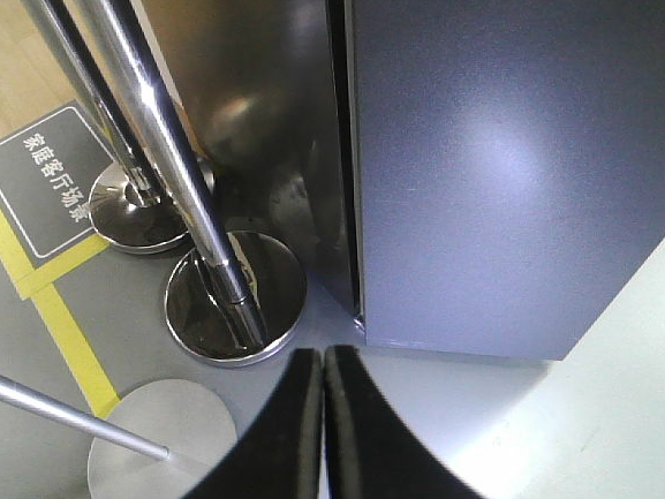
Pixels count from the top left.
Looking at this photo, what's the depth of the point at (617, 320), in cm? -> Around 114.7 cm.
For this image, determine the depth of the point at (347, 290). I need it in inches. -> Around 41.8 in.
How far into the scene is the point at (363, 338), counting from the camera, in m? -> Around 1.166 m.
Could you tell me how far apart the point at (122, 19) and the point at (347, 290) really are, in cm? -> Around 59.8 cm.
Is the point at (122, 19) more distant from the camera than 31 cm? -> Yes.
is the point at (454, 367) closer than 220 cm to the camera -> Yes.
